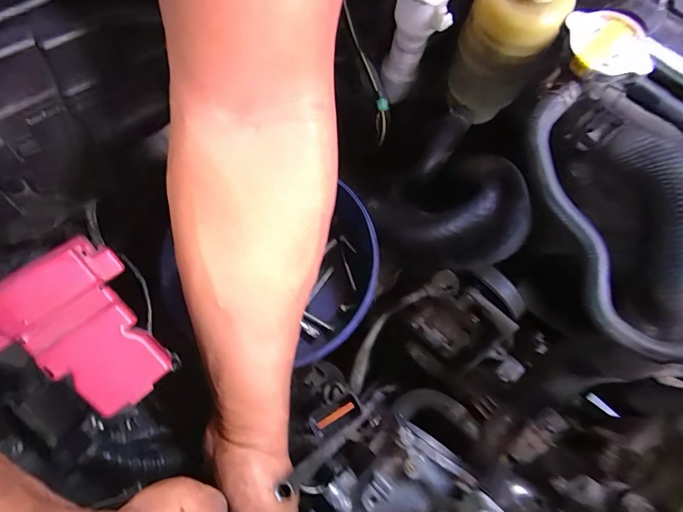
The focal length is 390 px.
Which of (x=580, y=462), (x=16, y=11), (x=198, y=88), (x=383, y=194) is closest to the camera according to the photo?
(x=198, y=88)

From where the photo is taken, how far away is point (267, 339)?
25.2cm

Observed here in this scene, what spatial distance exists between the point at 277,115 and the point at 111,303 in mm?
155

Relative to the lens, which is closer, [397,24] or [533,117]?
[533,117]

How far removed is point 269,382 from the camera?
263mm

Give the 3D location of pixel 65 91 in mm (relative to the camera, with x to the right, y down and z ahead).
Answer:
(-184, -109, 257)

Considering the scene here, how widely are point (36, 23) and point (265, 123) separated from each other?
16.0cm

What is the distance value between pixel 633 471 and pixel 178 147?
34.5 centimetres

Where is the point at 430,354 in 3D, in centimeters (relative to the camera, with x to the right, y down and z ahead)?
(10.7, 11.8, 46.2)

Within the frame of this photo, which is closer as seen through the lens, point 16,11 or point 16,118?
point 16,11

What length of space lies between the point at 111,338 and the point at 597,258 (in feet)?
0.989

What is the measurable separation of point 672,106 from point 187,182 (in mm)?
289

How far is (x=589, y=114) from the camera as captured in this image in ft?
0.878

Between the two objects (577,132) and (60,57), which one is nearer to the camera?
(60,57)

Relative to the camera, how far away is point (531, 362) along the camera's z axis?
0.455 metres

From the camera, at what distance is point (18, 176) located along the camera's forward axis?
27.6cm

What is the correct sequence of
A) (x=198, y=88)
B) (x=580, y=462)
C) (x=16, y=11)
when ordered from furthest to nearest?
1. (x=580, y=462)
2. (x=16, y=11)
3. (x=198, y=88)

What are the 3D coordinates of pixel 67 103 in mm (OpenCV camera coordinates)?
(-187, -104, 263)

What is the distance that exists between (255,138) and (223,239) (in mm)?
63

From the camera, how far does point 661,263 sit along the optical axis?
0.266 m

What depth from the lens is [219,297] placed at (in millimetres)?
239

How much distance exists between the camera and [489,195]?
0.338 meters

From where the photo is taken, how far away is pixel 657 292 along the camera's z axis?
10.49 inches
